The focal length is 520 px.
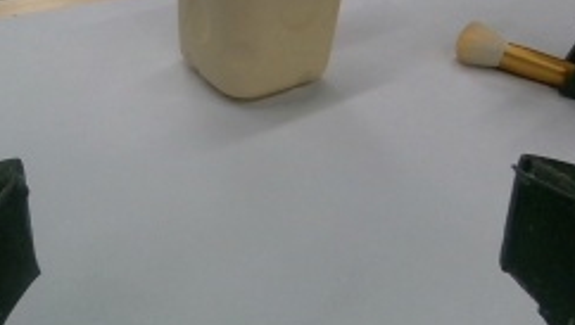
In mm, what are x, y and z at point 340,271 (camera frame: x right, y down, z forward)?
(21, 46, 224)

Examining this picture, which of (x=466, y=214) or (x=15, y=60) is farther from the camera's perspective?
(x=15, y=60)

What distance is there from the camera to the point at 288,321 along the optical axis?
0.201m

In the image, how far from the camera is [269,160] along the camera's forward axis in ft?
0.908

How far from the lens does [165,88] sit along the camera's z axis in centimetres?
32.0

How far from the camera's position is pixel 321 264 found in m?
0.225

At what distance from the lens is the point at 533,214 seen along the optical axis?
0.089m

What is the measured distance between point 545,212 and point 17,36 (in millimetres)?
374

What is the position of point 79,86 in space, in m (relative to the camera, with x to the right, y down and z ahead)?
(-0.132, -0.048, 0.313)

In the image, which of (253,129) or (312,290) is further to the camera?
(253,129)

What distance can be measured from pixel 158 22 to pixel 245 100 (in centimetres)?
12.9

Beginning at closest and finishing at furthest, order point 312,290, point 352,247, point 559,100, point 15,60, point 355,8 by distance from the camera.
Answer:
point 312,290 → point 352,247 → point 15,60 → point 559,100 → point 355,8

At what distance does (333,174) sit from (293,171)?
2.1cm

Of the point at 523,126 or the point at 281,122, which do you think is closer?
the point at 281,122

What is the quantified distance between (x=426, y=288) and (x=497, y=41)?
229 millimetres

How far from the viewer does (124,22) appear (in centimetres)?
38.9

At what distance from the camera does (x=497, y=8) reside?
1.590 ft

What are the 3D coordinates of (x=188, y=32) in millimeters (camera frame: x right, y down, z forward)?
(-62, -82, 317)

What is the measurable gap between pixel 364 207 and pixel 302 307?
0.225 ft

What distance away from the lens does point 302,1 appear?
0.289 metres

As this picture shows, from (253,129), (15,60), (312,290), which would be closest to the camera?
(312,290)

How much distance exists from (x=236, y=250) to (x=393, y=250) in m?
0.069

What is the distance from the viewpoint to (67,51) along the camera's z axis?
347 mm
